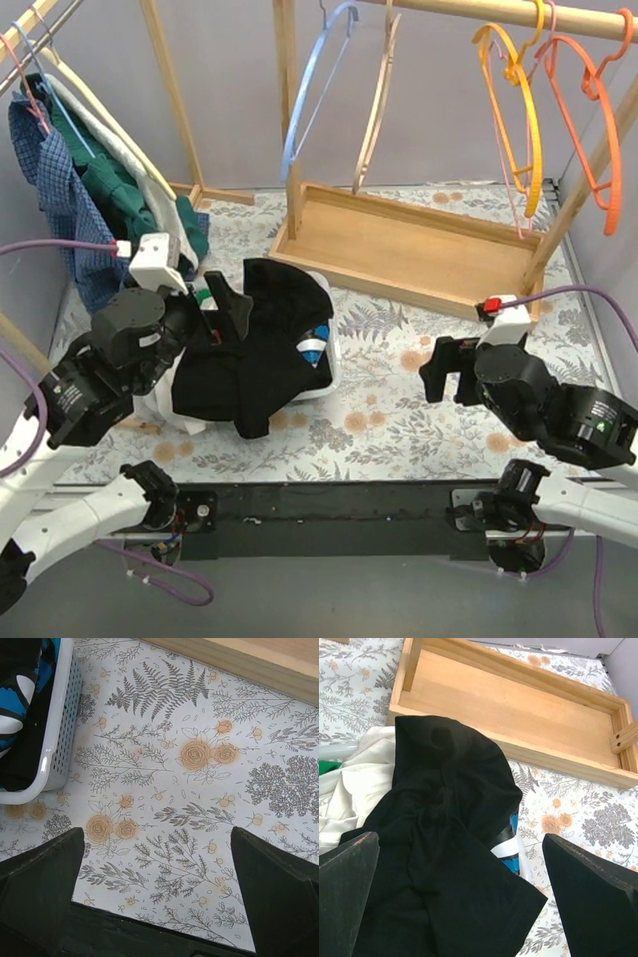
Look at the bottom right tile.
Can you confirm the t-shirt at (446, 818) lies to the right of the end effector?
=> No
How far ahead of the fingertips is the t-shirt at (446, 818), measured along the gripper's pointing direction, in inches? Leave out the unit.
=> 4.3
